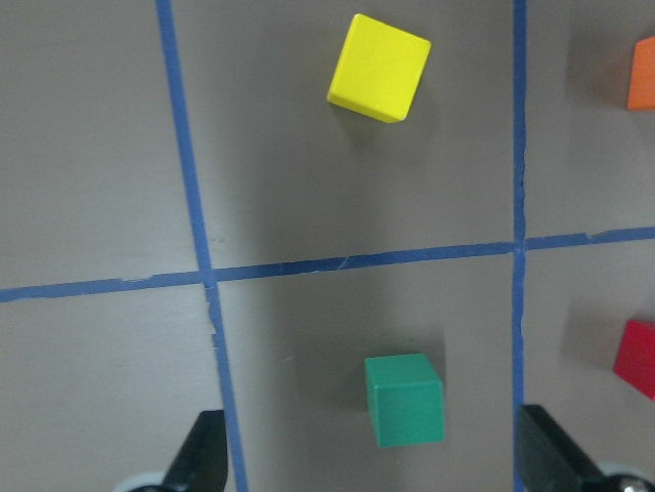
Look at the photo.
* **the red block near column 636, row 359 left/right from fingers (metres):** 0.23 right
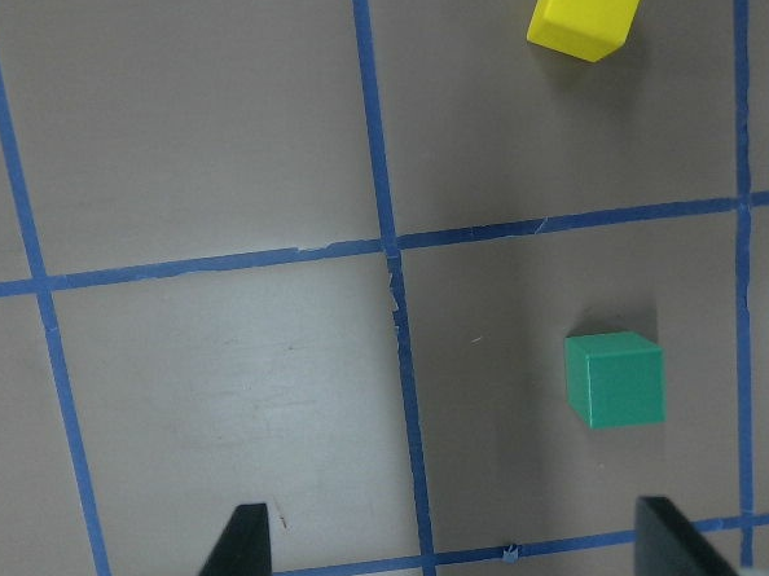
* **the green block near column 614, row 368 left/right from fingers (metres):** 0.12 right
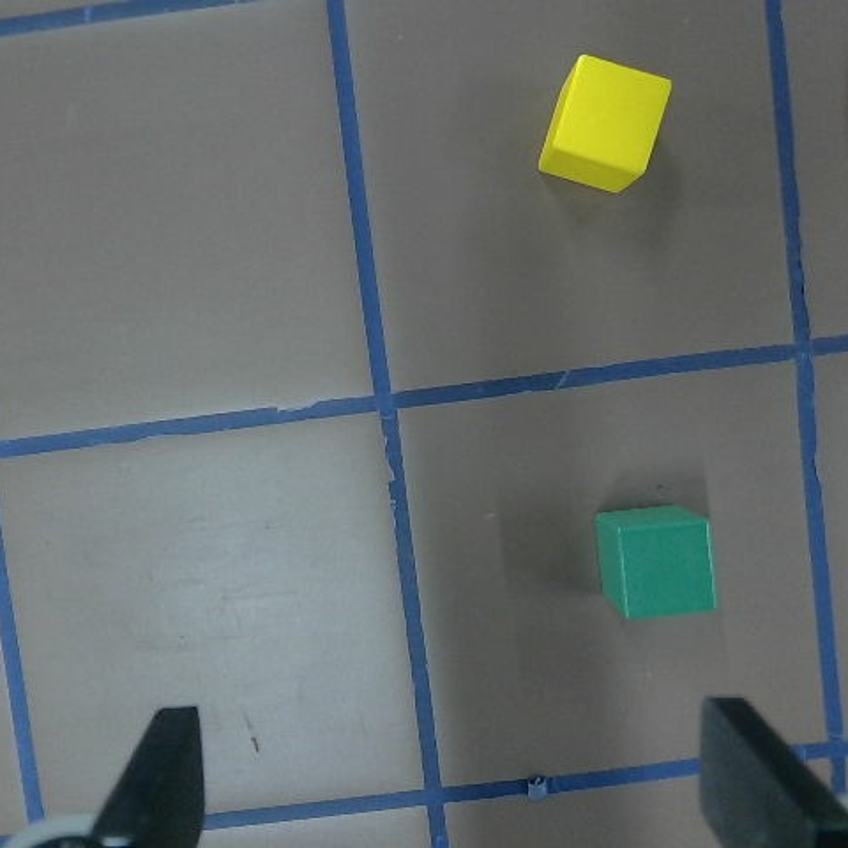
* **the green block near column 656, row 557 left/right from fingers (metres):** 0.13 right
